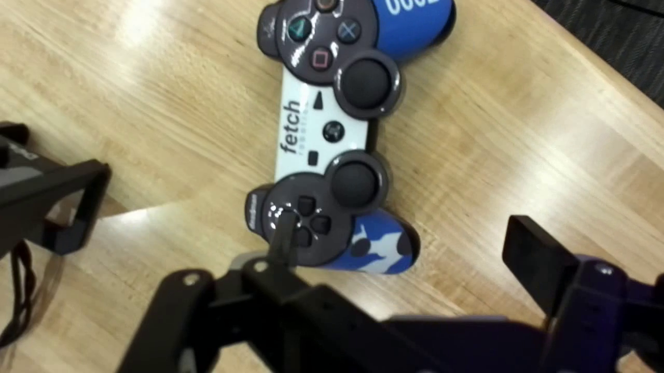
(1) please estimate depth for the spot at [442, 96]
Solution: It's 0.214 m away.
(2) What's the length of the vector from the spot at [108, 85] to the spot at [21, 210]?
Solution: 0.086 m or so.
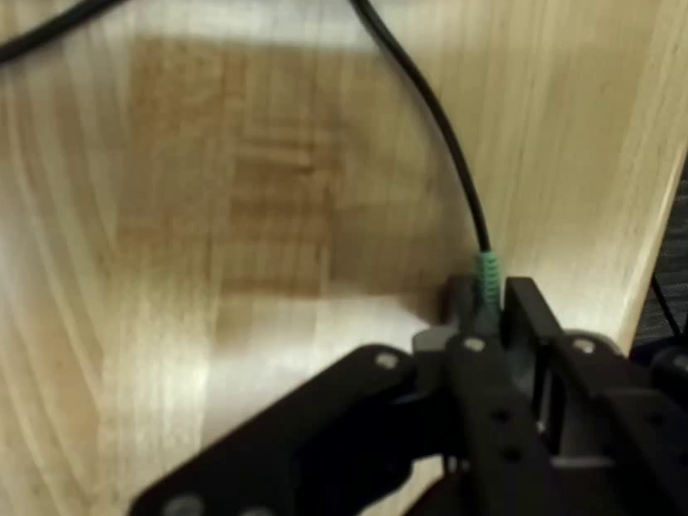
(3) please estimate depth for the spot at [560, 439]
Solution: It's 0.123 m away.
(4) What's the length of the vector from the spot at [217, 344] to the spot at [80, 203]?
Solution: 0.050 m or so.
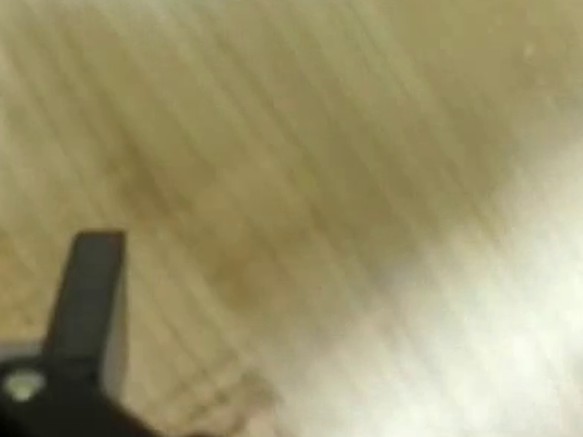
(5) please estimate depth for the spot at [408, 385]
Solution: It's 0.211 m away.
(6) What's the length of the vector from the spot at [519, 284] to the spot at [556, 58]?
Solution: 0.043 m or so.
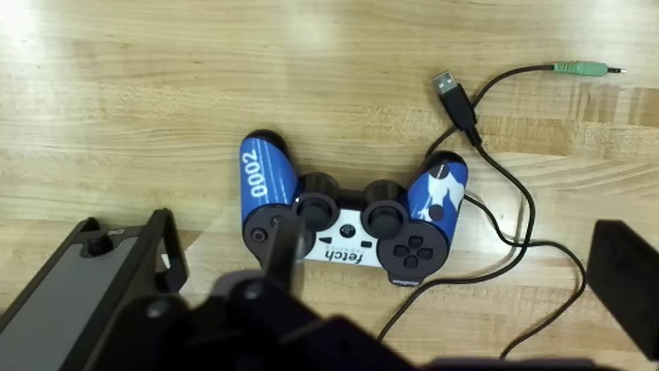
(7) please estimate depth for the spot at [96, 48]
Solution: It's 0.350 m away.
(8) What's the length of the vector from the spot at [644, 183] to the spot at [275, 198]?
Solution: 0.268 m or so.
